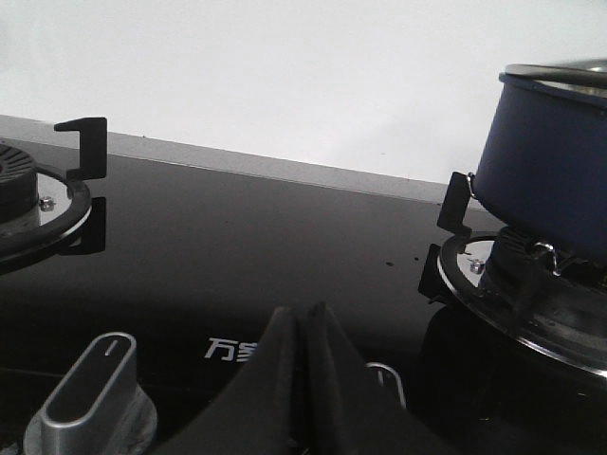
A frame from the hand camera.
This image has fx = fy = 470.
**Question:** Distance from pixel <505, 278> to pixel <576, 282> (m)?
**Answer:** 0.043

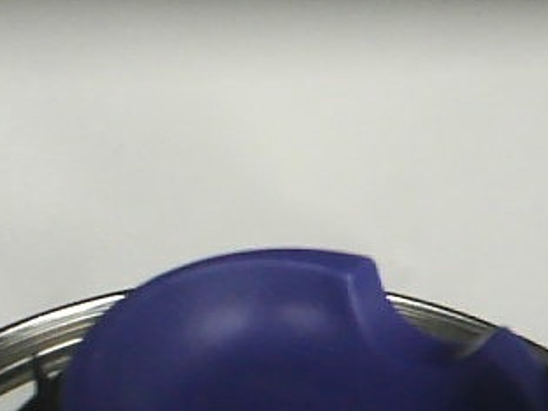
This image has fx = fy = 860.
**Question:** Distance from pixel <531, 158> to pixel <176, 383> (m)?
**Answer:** 0.404

